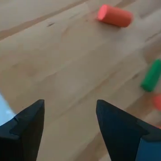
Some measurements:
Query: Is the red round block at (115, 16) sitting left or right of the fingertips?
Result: Right
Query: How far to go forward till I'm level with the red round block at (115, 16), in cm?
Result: About 20.5 cm
